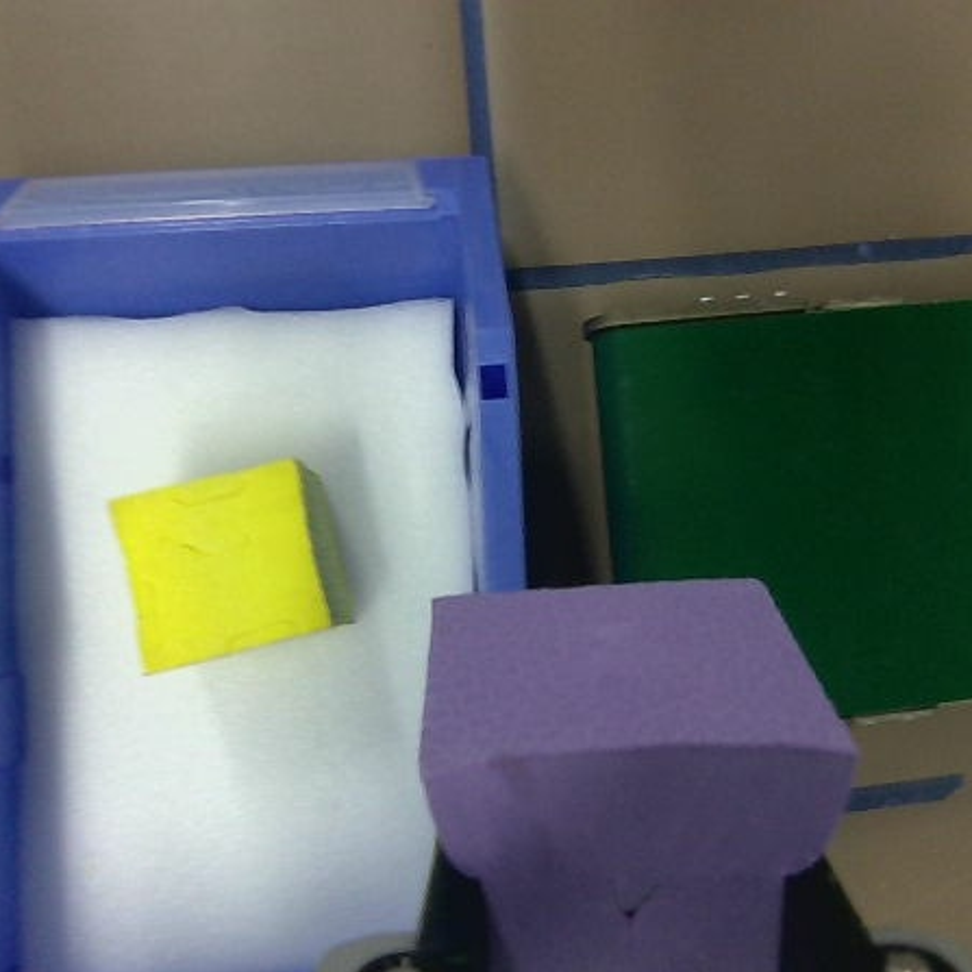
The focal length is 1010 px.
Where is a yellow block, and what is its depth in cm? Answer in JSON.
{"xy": [235, 566], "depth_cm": 32.6}
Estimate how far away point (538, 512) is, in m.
0.427
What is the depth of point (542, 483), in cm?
42.8
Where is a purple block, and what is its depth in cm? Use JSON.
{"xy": [640, 755], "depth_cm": 12.9}
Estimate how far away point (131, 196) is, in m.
0.366
